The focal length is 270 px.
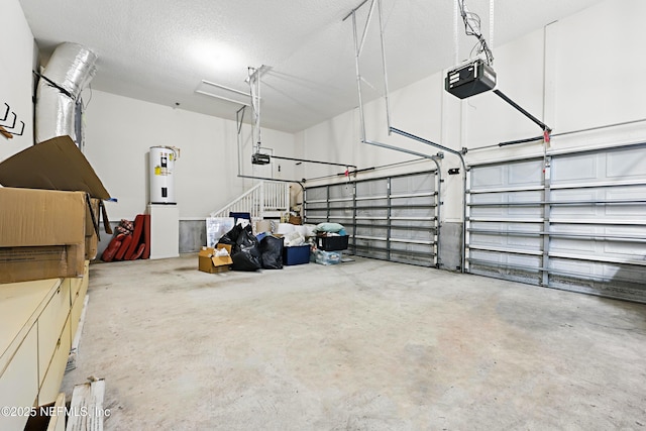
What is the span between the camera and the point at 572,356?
178 centimetres

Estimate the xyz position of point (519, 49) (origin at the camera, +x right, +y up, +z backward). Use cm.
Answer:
(286, 241, -395)

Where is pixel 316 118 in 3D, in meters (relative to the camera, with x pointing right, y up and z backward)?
(-0.18, 2.60, -7.26)

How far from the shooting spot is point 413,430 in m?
1.16

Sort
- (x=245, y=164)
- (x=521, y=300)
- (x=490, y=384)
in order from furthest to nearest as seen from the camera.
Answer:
1. (x=245, y=164)
2. (x=521, y=300)
3. (x=490, y=384)

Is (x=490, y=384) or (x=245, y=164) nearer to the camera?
(x=490, y=384)

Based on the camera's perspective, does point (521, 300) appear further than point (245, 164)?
No

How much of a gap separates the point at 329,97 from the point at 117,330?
550 cm

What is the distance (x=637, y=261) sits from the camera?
2.98m

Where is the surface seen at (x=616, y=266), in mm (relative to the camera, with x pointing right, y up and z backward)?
(3371, -592, -3115)

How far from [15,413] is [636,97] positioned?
206 inches

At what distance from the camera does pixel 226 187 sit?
7285mm

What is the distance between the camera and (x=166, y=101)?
6.14 m

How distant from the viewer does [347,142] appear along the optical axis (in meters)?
6.74

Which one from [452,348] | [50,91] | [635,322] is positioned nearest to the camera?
[452,348]

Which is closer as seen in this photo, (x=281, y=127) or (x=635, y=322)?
(x=635, y=322)

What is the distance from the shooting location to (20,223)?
1.14 meters

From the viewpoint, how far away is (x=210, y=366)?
5.34 feet

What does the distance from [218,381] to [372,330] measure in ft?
3.85

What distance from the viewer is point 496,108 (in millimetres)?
4137

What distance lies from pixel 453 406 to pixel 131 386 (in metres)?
1.65

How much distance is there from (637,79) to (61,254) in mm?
5363

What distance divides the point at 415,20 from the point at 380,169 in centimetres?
281
